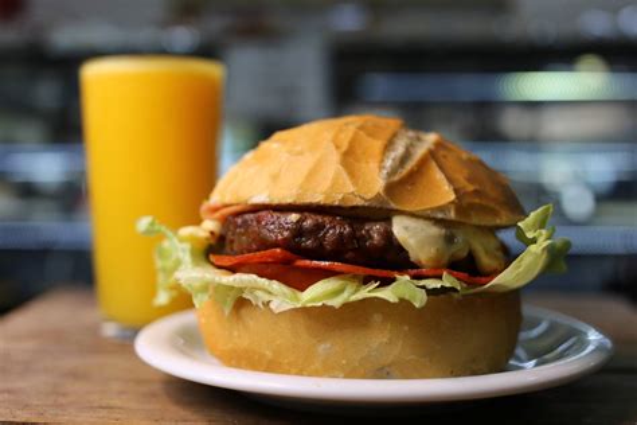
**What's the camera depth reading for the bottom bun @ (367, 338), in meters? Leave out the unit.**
0.425

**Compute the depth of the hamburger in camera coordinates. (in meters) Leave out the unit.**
0.431

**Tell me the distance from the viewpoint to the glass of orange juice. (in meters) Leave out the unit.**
0.594

